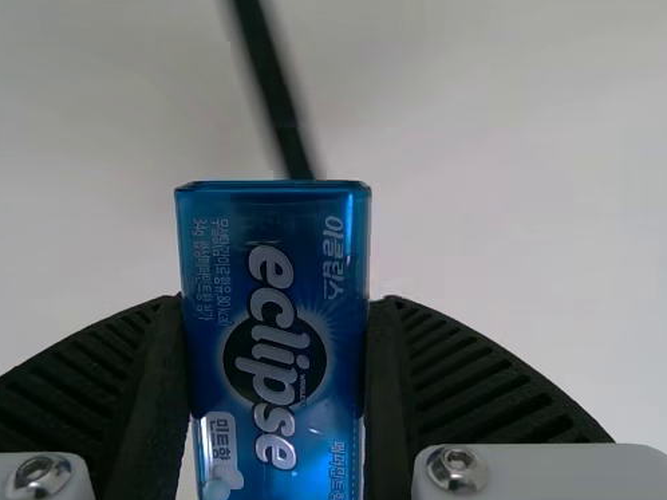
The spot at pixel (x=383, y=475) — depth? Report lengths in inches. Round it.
3 in
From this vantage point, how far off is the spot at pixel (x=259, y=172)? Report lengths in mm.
253 mm
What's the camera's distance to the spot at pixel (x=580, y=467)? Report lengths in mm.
63 mm
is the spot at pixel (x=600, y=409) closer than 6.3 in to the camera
no
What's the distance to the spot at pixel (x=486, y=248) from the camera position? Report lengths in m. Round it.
0.25 m
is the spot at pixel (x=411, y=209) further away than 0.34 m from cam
no
